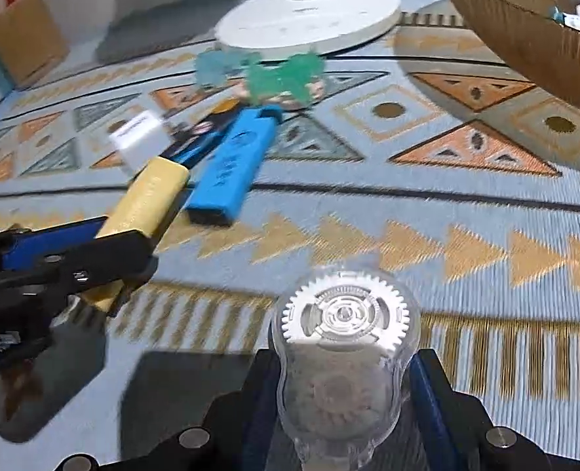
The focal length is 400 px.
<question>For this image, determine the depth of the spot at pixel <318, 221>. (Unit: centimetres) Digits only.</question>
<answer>17.8</answer>
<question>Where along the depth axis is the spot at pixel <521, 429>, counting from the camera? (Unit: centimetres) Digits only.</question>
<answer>10.4</answer>
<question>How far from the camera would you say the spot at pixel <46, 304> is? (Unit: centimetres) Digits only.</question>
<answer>11.1</answer>
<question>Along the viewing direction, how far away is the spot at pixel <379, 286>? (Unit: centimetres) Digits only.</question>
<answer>14.0</answer>
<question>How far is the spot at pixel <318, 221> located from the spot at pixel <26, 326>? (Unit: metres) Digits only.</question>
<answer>0.125</answer>
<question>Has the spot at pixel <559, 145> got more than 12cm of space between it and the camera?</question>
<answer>yes</answer>
